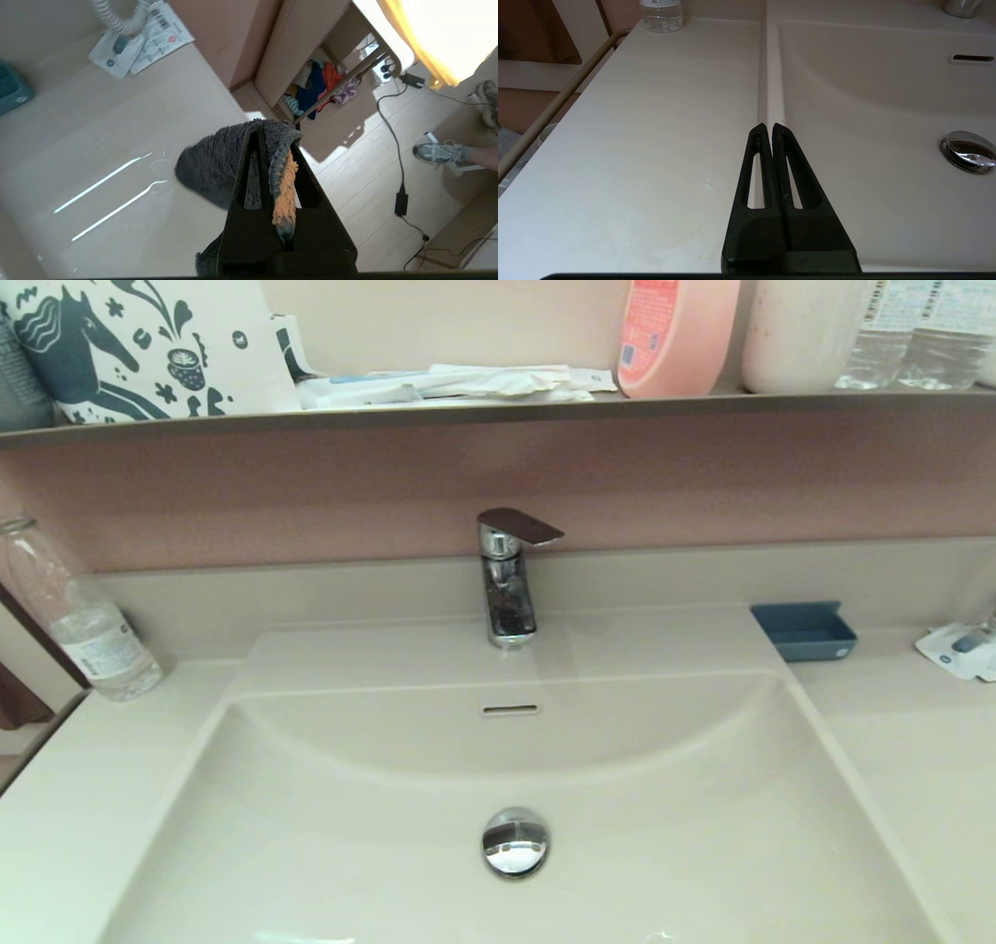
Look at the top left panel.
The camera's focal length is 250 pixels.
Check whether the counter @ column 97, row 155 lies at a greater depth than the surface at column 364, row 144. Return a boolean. false
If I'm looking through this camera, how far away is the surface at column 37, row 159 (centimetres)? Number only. 39.8
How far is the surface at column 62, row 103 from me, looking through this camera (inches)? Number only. 16.5
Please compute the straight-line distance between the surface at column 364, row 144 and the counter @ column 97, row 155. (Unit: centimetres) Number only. 122.8
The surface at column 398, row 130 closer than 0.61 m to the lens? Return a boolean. false
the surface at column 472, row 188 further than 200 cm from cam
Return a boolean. false
